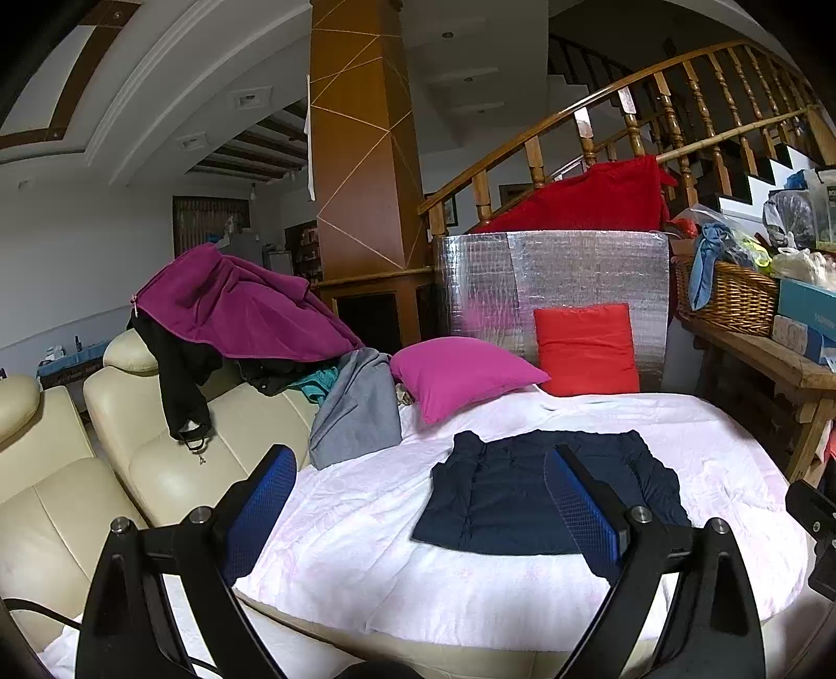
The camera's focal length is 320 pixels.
To centre the red pillow seen at 588,354 in a zoomed-in view, which direction should the image itself be dragged, right or left?
Answer:
left
If a crop mistakenly cut the red pillow seen at 588,354 out of the photo, which half was kept, right or left?
Answer:
left
